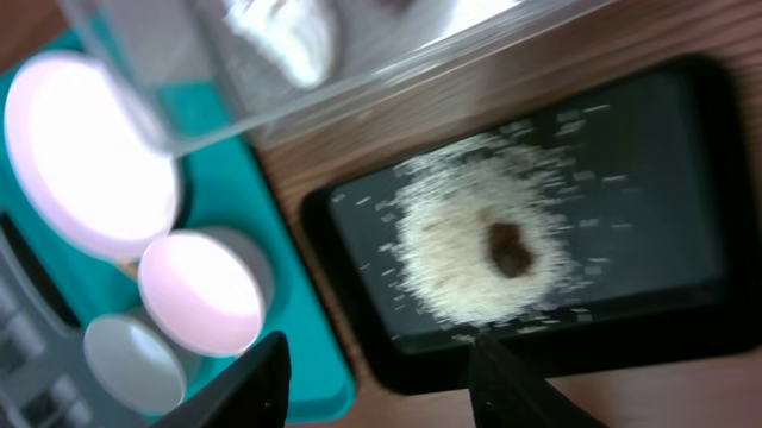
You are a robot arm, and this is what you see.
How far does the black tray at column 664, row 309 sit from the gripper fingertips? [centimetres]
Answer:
About 27.7 cm
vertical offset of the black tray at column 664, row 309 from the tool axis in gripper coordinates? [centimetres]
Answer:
10.7 cm down
